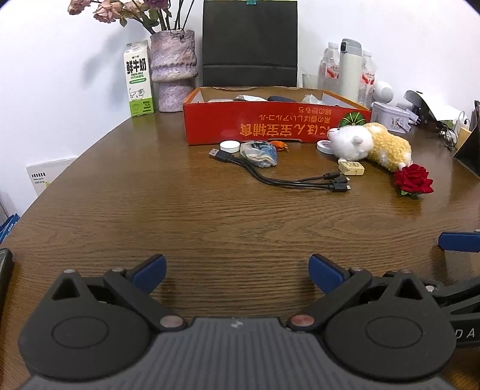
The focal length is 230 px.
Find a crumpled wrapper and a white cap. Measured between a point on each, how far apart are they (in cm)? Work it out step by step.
Crumpled wrapper: at (259, 153), depth: about 27.7 cm
White cap: at (230, 146), depth: about 32.6 cm
Gap in the image plane: about 4.4 cm
Depth gap = 32.6 - 27.7 = 4.9 cm
Straight-line distance = sqrt(gap in the image plane^2 + depth gap^2) = sqrt(4.4^2 + 4.9^2) = 6.6 cm
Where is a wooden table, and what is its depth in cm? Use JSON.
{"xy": [150, 195], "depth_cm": 24.2}
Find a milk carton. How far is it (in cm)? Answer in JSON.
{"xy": [138, 79], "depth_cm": 52.7}
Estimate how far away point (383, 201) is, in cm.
22.5
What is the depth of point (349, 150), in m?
0.281
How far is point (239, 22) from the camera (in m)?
0.447
